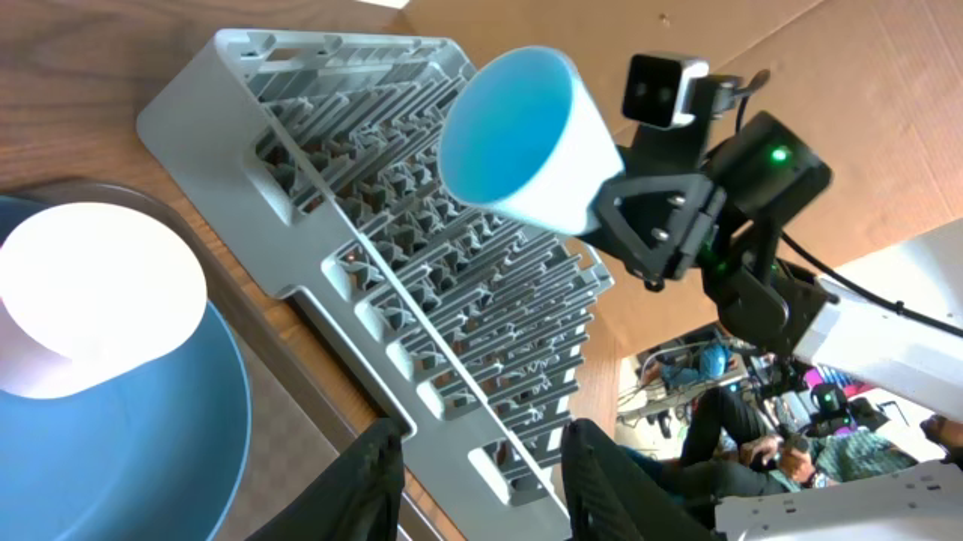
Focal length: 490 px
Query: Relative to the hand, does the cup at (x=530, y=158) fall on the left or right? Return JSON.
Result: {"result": "right"}
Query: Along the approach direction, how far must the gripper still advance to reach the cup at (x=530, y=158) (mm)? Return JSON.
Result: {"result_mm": 170}
